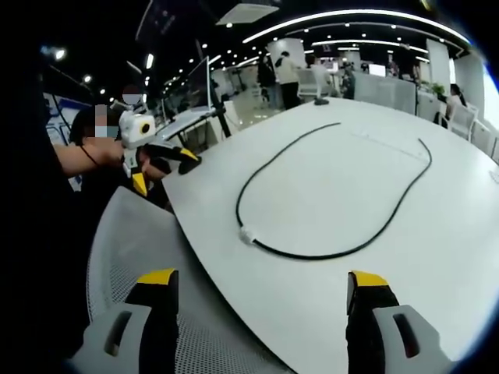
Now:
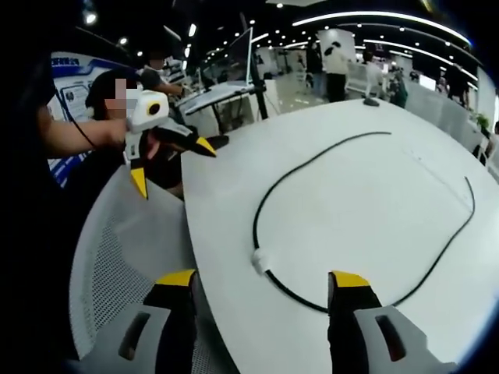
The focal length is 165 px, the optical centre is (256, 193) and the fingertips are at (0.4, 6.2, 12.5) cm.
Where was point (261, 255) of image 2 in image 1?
[247, 230]
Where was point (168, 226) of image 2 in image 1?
[165, 236]
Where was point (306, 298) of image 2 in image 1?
[293, 253]
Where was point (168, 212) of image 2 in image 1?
[162, 222]
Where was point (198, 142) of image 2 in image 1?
[182, 152]
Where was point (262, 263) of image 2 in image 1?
[249, 235]
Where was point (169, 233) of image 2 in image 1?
[166, 241]
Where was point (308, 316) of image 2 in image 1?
[298, 267]
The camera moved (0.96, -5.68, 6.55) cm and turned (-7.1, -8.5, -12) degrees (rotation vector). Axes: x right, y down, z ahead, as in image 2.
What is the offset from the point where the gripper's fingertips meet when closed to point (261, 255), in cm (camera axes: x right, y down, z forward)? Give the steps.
In image 1: (247, 230)
Lens distortion: small
Corrected for the turn = (247, 230) rotated by (7.1, 8.5, 12) degrees = (266, 209)
Disparity in y = 209 − 255 = -46 px
Pixels from centre = 209 − 193 = 16 px
Depth = (focal length × move down − pixels from centre × move ahead) / disparity = (165 × (-5.68) − 16 × 6.55) / (-46) = (-937.2 − 104.8) / (-46) = -1042 / (-46) = 22.7 cm
Right of the camera ≈ 0.7 cm
Down from the camera ≈ 8.9 cm
Offset = (right, down, depth) − fingertips = (0.7, 8.9, 22.7) − (0.4, 6.2, 12.5) = (0.3, 2.7, 10.2) cm
Between the fingers? no
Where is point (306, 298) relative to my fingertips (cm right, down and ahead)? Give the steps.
In image 1: (293, 253)
Lens distortion: too large to triangulate
Depth ≈ 16.9 cm
Right of the camera ≈ 6.2 cm
Down from the camera ≈ 13.1 cm
Offset = (right, down, depth) − fingertips = (6.2, 13.1, 16.9) − (0.4, 6.2, 12.5) = (5.8, 6.9, 4.4) cm
Between the fingers? no
